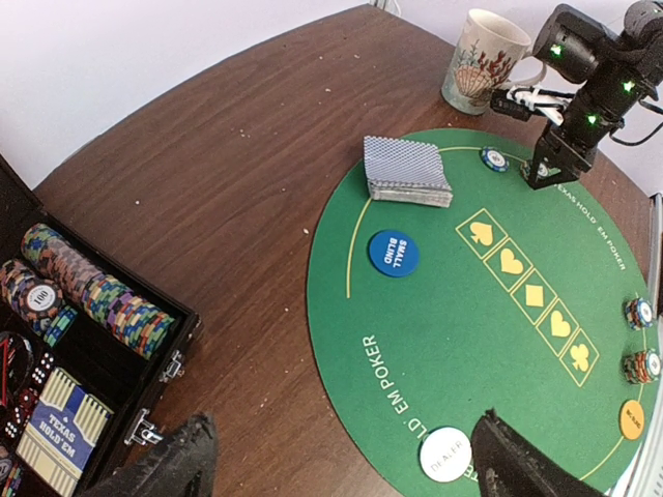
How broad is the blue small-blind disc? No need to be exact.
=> About 5 centimetres.
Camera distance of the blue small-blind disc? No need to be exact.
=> About 33 centimetres.
